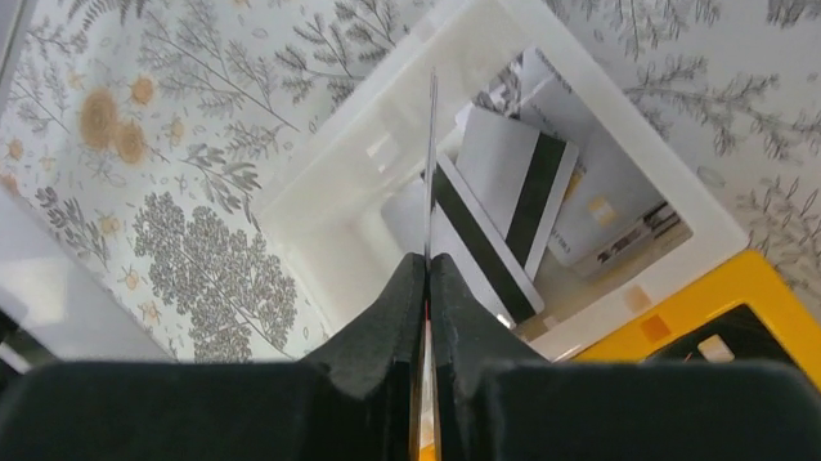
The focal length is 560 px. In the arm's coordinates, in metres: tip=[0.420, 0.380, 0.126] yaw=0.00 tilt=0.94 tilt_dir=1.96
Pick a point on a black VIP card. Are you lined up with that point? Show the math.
Black VIP card: at (734, 338)
Spot straight below the gripper: (543, 231)
Offset right in the image ≈ 0.074 m
Offset up in the image ≈ -0.038 m
Image right, in the arm's axes = (cos(yaw), sin(yaw)) = (cos(0.00), sin(0.00)) = (1.000, 0.000)
Image up, in the arm's axes = (-sin(yaw), cos(yaw)) = (0.000, 1.000)
Move = offset right × image right + offset up × image up = 0.074 × (1.000, 0.000) + (-0.038) × (0.000, 1.000) = (0.074, -0.038) m
Target = tip + move = (0.420, 0.380) + (0.074, -0.038) = (0.494, 0.342) m
Length of the move = √(0.074² + (-0.038)²) = 0.083 m
Lined up (within 0.02 m)? 0.083 ≥ 0.02, so no
